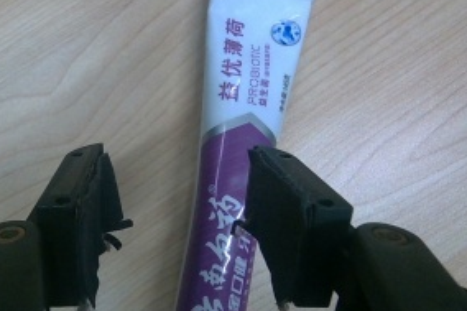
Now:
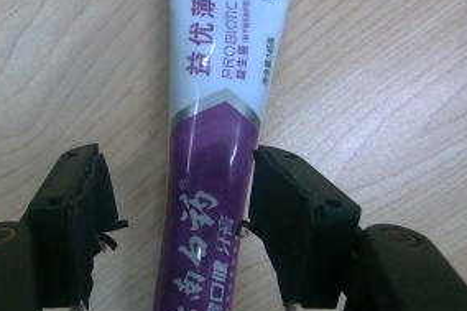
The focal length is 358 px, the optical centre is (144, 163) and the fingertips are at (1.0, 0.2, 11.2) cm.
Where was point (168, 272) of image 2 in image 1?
[195, 265]
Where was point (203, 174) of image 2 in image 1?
[229, 181]
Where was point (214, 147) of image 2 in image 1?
[239, 159]
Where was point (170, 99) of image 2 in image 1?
[201, 119]
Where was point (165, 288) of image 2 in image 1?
[191, 280]
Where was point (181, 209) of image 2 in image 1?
[210, 210]
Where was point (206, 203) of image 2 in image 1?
[231, 205]
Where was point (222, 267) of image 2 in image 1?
[242, 262]
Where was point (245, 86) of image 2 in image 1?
[266, 111]
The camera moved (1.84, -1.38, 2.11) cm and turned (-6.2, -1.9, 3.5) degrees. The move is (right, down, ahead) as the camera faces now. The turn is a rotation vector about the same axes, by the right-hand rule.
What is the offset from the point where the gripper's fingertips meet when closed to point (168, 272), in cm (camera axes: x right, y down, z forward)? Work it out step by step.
Match in image 1: (195, 265)
Lens distortion: small
With the camera's turn undone = (195, 265) rotated by (6.2, 1.9, -3.5) degrees = (211, 221)
Shift in y = 221 − 272 = -51 px
Pixels from centre = 221 − 163 = 58 px
Depth = (focal length × move down − pixels from centre × move ahead) ÷ shift = (358 × (-1.38) − 58 × 2.11) ÷ (-51) = (-494.04 − 122.38) ÷ (-51) = -616.42 ÷ (-51) = 12.1 cm
Right of the camera = (x − centre x) × depth ÷ focal length = (168 − 144) × 12.1 ÷ 358 = 0.8 cm
Down from the camera = (y − centre y) × depth ÷ focal length = (272 − 163) × 12.1 ÷ 358 = 3.7 cm
Offset = (right, down, depth) − fingertips = (0.8, 3.7, 12.1) − (1.0, 0.2, 11.2) = (-0.2, 3.5, 0.9) cm
Between the fingers? no
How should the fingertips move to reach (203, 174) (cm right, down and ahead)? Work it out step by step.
Match in image 1: (229, 181)
Lens distortion: small
With the camera's turn undone = (229, 181) rotated by (6.2, 1.9, -3.5) degrees = (242, 137)
Shift in x = 242 − 203 = 39 px
Pixels from centre = 242 − 144 = 98 px
Depth = (focal length × move right − pixels from centre × move ahead) ÷ shift = (358 × 1.84 − 98 × 2.11) ÷ 39 = (658.72 − 206.78) ÷ 39 = 451.94 ÷ 39 = 11.6 cm
Right of the camera = (x − centre x) × depth ÷ focal length = (203 − 144) × 11.6 ÷ 358 = 1.9 cm
Down from the camera = (y − centre y) × depth ÷ focal length = (174 − 163) × 11.6 ÷ 358 = 0.4 cm
Offset = (right, down, depth) − fingertips = (1.9, 0.4, 11.6) − (1.0, 0.2, 11.2) = (0.9, 0.2, 0.4) cm
Between the fingers? yes
